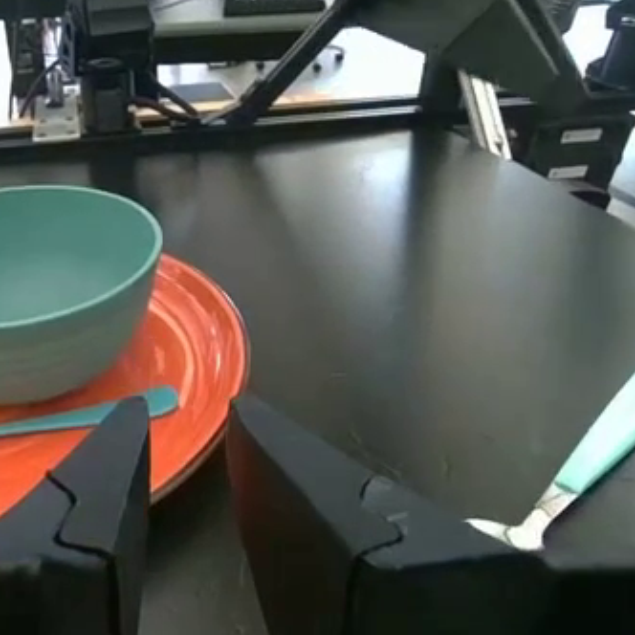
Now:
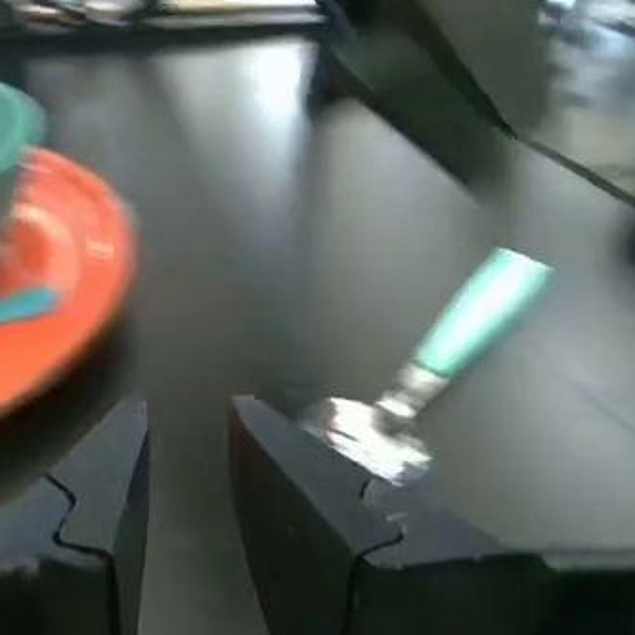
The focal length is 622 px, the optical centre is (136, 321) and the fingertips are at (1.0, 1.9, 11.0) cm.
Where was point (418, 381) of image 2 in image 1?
[552, 500]
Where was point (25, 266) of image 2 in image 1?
[145, 368]
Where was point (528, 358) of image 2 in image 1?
out of view
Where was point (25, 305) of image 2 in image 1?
[147, 405]
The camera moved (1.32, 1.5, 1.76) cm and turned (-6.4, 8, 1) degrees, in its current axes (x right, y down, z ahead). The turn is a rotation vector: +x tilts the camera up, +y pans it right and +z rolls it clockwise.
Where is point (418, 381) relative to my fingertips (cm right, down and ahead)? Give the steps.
In image 1: (552, 500)
Lens distortion: small
Without the rotation = (552, 500) rotated by (6.4, -8, -1) degrees = (431, 410)
Parallax in y = 410 − 381 = 29 px
Pixels from centre = 410 − 321 = 89 px
Depth = (focal length × move down − pixels from centre × move ahead) ÷ parallax = (622 × 1.5 − 89 × 1.76) ÷ 29 = (933 − 156.64) ÷ 29 = 776.36 ÷ 29 = 26.8 cm
Right of the camera = (x − centre x) × depth ÷ focal length = (418 − 136) × 26.8 ÷ 622 = 12.2 cm
Down from the camera = (y − centre y) × depth ÷ focal length = (381 − 321) × 26.8 ÷ 622 = 2.6 cm
From the fingertips = (right, down, depth) − fingertips = (12.2, 2.6, 26.8) − (1.0, 1.9, 11.0) = (11.2, 0.7, 15.8) cm
Between the fingers? no
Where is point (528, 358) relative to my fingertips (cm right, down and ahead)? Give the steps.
In image 1: out of view, so can't triangulate
Depth by eye ≈ 28.6 cm
Right of the camera ≈ 18.2 cm
Down from the camera ≈ 1.7 cm
From the fingertips = (right, down, depth) − fingertips = (18.2, 1.7, 28.6) − (1.0, 1.9, 11.0) = (17.2, -0.2, 17.6) cm
Between the fingers? no
